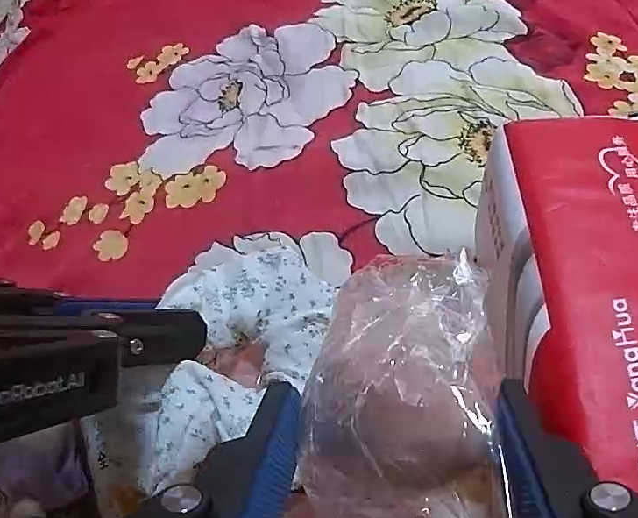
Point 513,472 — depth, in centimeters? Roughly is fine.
Looks like 9 centimeters.
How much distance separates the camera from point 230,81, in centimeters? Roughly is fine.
Approximately 37 centimeters.
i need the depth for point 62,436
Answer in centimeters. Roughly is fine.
Point 62,436 sits about 21 centimeters away.
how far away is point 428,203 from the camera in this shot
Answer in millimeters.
Approximately 261 millimeters.
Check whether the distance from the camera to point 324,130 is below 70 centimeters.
Yes
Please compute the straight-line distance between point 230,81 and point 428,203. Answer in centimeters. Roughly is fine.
Looks like 19 centimeters.
